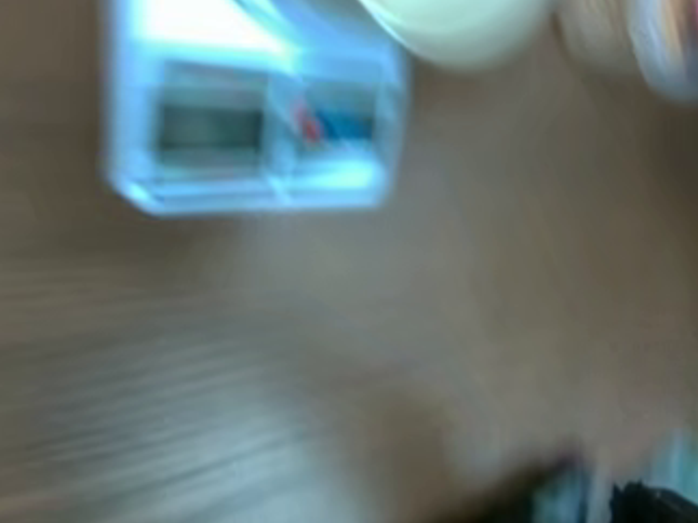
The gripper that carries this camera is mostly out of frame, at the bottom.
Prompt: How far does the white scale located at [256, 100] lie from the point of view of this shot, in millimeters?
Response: Approximately 301 millimetres.

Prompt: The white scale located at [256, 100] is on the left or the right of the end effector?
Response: Left.

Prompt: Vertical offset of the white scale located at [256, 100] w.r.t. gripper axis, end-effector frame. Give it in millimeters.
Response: 3 millimetres up.

